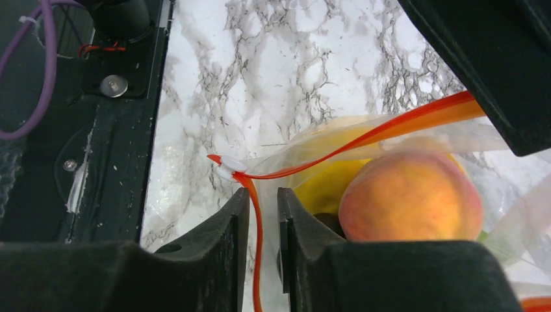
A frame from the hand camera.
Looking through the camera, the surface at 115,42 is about 0.340 meters away.
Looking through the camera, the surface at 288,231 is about 0.087 meters away.
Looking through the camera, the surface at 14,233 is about 0.265 meters away.
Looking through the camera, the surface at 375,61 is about 0.403 meters away.
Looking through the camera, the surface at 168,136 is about 0.322 meters away.
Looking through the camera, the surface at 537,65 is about 0.091 meters away.
